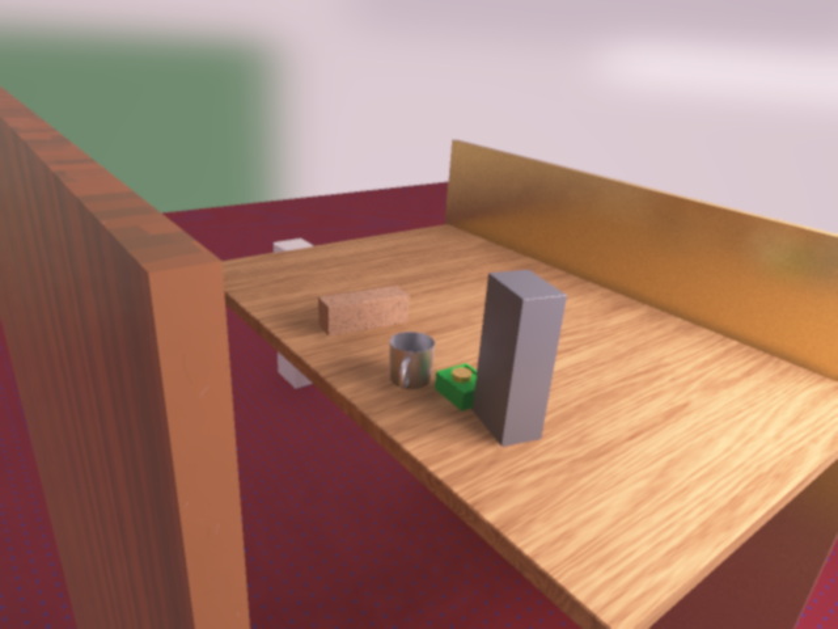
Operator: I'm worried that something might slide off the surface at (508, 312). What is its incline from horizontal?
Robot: 90 degrees
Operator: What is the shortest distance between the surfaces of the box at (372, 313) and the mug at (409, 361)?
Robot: 15.1 centimeters
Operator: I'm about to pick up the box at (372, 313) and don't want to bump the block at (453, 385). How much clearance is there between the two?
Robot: 22.3 centimeters
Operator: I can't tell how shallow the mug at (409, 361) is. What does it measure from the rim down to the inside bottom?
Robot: 6.0 centimeters
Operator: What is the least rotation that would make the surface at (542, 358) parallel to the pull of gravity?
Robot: 0 degrees
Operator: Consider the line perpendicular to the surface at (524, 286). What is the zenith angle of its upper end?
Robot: 0 degrees
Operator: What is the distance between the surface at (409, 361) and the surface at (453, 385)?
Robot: 7.6 centimeters
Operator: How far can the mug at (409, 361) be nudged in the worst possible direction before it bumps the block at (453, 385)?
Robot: 1.2 centimeters
